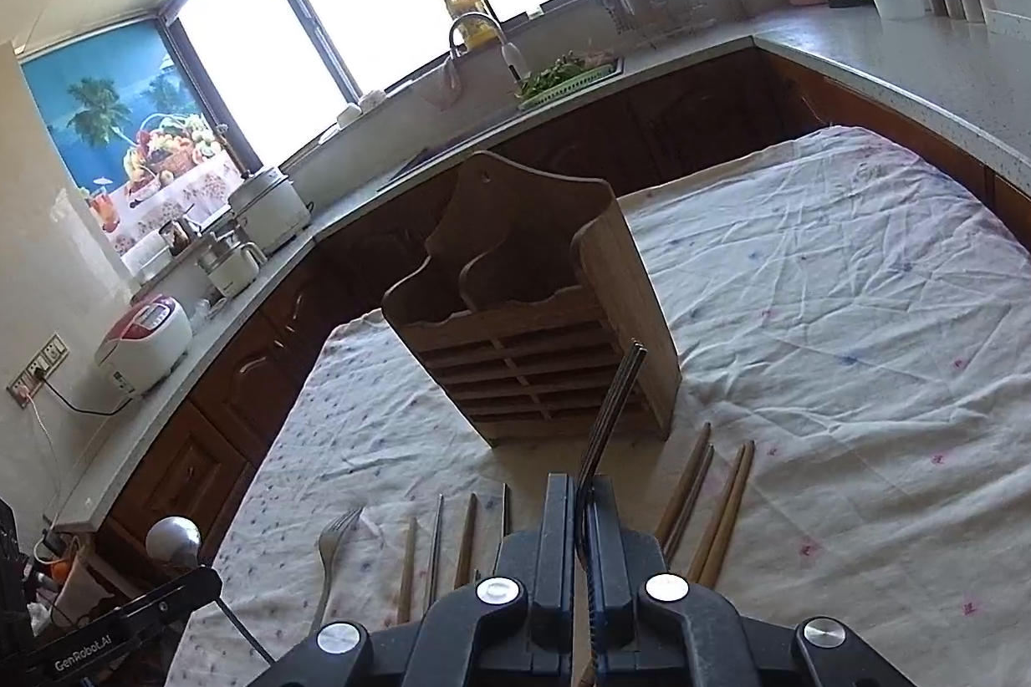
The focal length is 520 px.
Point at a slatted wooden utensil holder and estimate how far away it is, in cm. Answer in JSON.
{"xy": [563, 299], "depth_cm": 26.2}
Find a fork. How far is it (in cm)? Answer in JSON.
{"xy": [331, 537], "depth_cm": 35.7}
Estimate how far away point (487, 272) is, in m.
0.29
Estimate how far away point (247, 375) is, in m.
1.16
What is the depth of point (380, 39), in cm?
175.0
